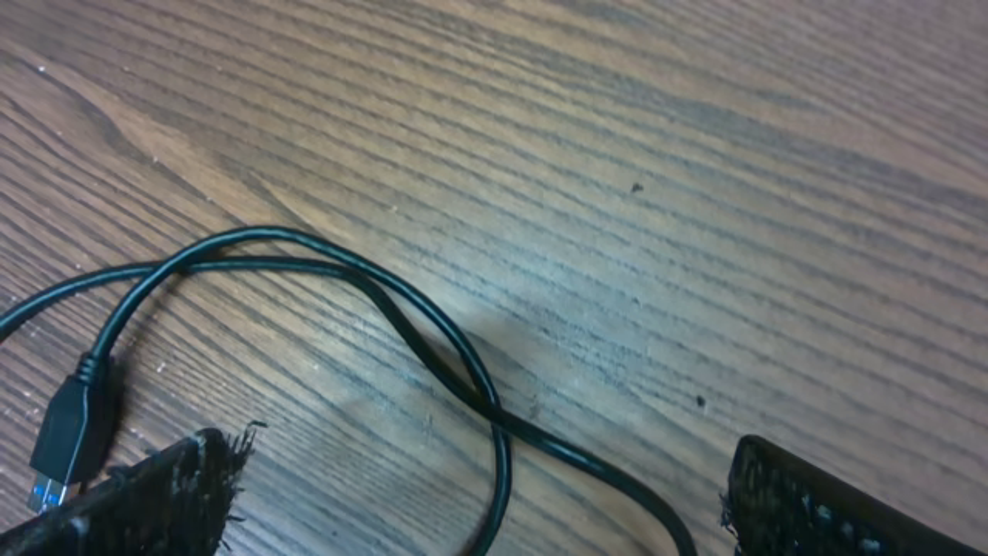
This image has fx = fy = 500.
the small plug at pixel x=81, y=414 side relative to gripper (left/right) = left
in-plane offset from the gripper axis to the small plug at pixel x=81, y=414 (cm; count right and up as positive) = (-11.6, -2.3)
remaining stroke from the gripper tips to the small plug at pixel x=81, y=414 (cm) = 3.9
